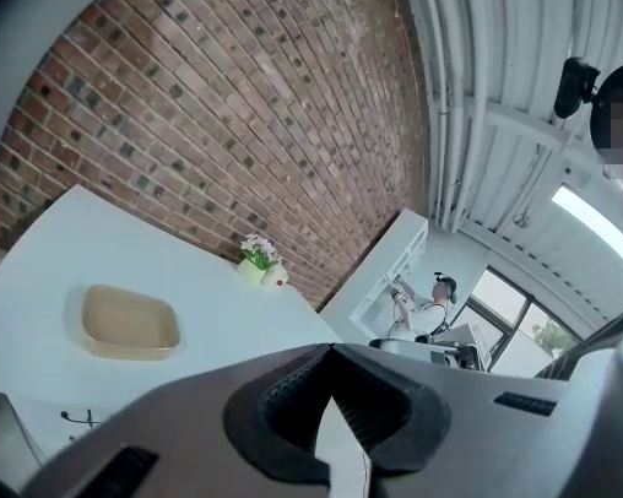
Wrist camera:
point <202, 221> distance to camera (cm) = 67.6
d_depth(point <440, 180>, point <217, 209>) (cm) = 97.4
range offset point <359, 312> behind point <191, 124> (cm) = 108.3
distance camera to point <385, 309> (cm) = 211.7
camera depth of point <467, 137> (cm) = 110.2
